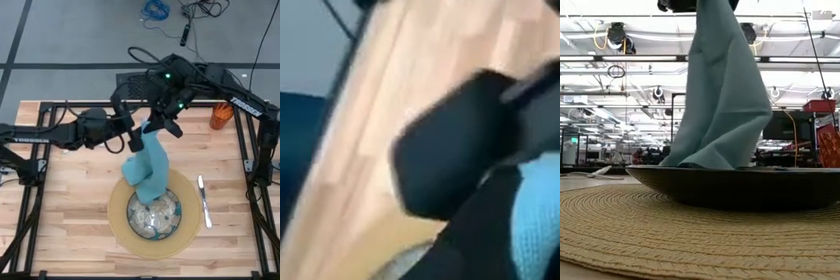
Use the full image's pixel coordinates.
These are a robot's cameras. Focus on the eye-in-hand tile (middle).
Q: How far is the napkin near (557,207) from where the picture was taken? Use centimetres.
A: 8.3 cm
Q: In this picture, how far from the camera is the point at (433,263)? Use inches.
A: 2.7 in
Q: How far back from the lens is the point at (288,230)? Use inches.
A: 24.5 in
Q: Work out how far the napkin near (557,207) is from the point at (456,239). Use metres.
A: 0.018 m
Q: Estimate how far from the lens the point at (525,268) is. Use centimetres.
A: 7.2 cm
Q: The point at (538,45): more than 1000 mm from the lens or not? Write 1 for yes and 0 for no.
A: 0
